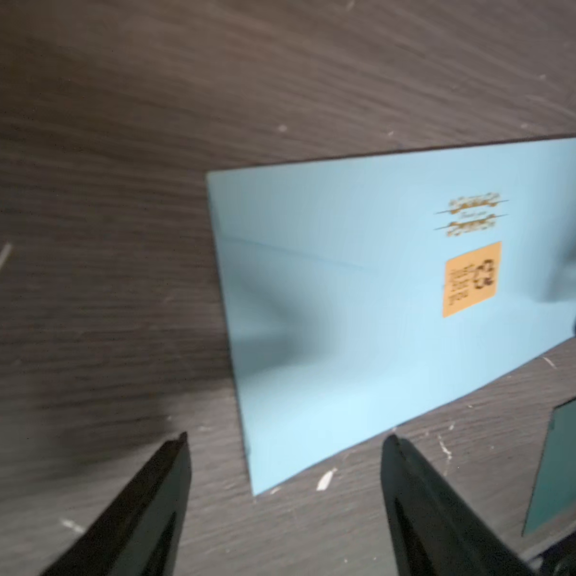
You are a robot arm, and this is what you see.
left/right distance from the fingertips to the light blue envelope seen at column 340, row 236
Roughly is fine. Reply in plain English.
With respect to the gripper tips, the lateral displacement of the light blue envelope seen at column 340, row 236 is 2 cm right.
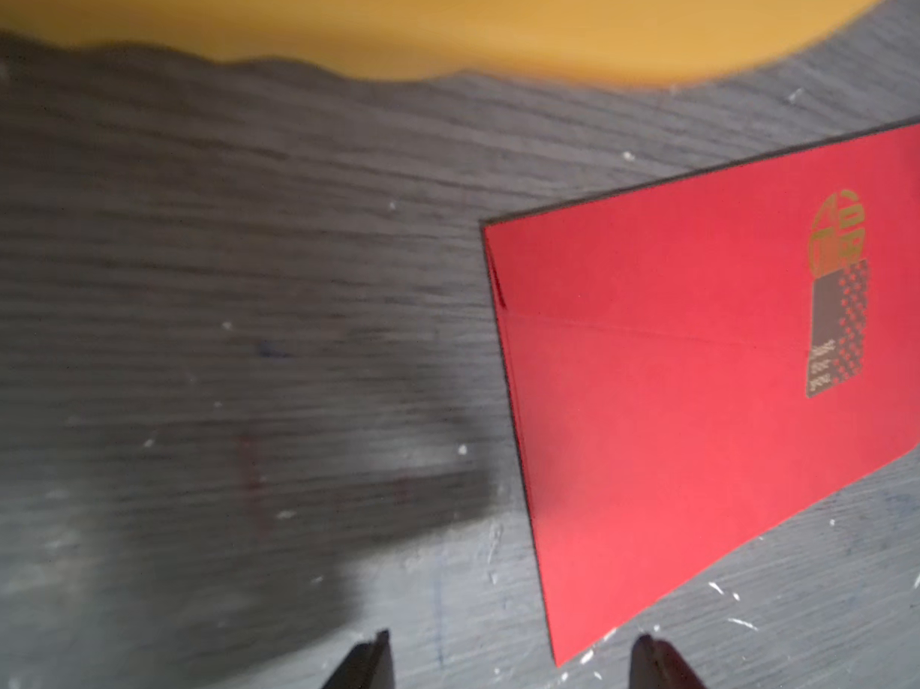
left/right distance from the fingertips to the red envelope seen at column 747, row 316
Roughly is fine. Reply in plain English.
With respect to the gripper tips, the lateral displacement of the red envelope seen at column 747, row 316 is 7 cm right.
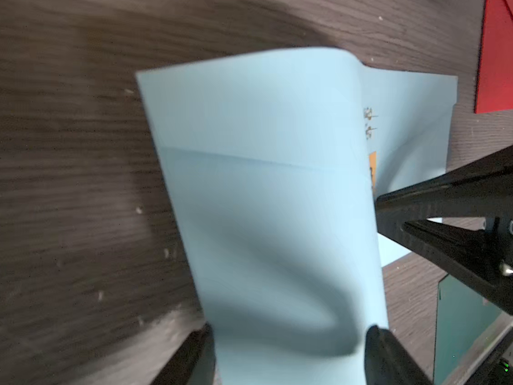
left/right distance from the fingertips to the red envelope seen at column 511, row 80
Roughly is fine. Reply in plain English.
With respect to the gripper tips, the lateral displacement of the red envelope seen at column 511, row 80 is 21 cm right.
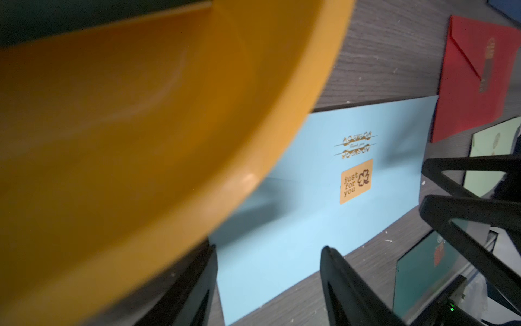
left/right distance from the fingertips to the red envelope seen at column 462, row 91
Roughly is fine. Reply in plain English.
With respect to the gripper tips, the lateral displacement of the red envelope seen at column 462, row 91 is 22 cm right.
